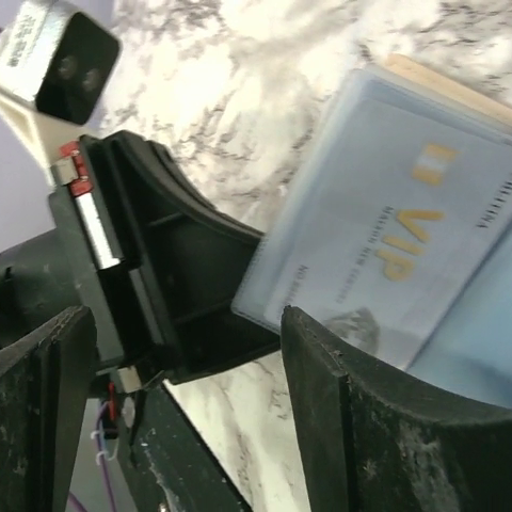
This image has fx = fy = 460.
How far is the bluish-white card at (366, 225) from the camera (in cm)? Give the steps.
Real size ≈ 5.9 cm
Edge pixels: (305, 197), (472, 274)
Size in the image = √((472 − 305)² + (274 − 197)²) = 184 px
Depth = focal length × real size / size in the image = 460 × 5.9 / 184 = 14.8 cm
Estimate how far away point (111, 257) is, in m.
0.170
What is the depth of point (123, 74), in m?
0.569
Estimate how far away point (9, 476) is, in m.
0.085
